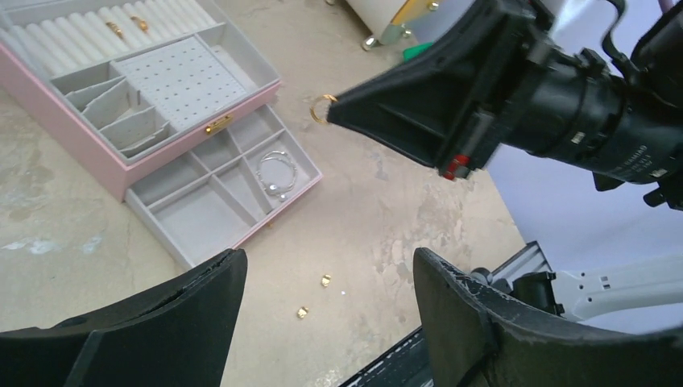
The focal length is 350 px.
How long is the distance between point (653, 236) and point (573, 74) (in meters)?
0.663

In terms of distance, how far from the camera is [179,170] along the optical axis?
0.403m

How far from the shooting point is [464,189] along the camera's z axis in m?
0.745

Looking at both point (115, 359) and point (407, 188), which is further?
point (407, 188)

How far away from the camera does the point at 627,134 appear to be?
0.622 ft

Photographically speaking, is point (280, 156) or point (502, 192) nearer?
point (280, 156)

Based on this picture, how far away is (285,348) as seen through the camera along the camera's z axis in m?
0.401

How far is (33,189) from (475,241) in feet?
2.218

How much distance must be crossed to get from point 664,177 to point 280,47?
552 millimetres

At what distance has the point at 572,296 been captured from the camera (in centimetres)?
48.0

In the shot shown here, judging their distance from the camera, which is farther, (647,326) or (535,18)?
(647,326)

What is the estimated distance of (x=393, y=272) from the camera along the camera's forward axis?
0.540 m

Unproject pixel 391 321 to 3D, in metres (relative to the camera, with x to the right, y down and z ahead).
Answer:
(0.066, 0.181, 0.503)

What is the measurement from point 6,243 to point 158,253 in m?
0.119

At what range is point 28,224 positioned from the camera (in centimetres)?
31.4

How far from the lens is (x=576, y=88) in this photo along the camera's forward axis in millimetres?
186

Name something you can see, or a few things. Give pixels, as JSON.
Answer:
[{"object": "gold ring", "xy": [322, 107]}]

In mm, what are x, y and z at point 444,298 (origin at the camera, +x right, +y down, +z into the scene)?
(29, 30, 103)
